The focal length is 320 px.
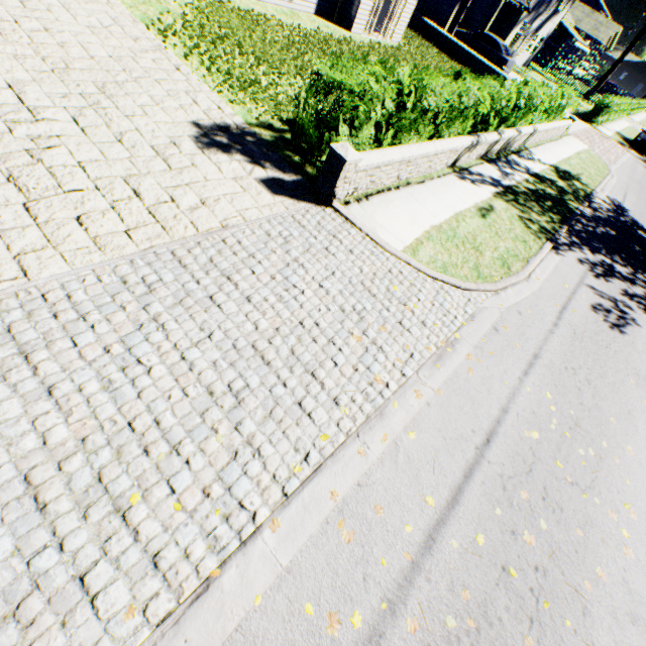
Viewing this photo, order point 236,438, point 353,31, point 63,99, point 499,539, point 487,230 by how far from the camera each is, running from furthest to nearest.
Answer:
1. point 353,31
2. point 487,230
3. point 63,99
4. point 499,539
5. point 236,438

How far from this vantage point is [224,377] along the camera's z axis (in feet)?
11.1

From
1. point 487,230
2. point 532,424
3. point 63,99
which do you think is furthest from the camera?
point 487,230

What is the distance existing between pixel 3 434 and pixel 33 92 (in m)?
5.35

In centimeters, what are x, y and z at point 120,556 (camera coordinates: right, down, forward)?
(-148, 170, 236)

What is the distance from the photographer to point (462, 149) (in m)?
8.81

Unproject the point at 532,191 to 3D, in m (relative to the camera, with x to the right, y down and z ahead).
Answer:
(6.88, -4.33, 10.61)

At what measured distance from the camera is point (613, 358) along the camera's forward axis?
6586 mm

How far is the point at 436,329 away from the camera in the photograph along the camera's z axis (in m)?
5.07

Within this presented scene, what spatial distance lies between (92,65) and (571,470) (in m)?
10.3

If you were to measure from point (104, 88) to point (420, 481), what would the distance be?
787cm

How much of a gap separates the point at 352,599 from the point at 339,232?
4.86 metres

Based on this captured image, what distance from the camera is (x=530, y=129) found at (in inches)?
495

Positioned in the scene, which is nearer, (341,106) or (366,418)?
(366,418)

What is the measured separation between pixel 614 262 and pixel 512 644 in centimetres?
1100

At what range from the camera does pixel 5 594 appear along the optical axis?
6.79ft

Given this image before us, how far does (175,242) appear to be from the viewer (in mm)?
4234

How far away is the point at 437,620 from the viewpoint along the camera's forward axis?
9.45ft

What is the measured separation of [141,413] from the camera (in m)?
2.92

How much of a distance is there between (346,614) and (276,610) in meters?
0.60

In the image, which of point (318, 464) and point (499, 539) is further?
point (499, 539)

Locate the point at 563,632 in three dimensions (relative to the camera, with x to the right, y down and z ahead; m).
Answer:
(2.39, 3.07, 3.21)

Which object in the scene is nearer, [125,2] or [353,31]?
[125,2]
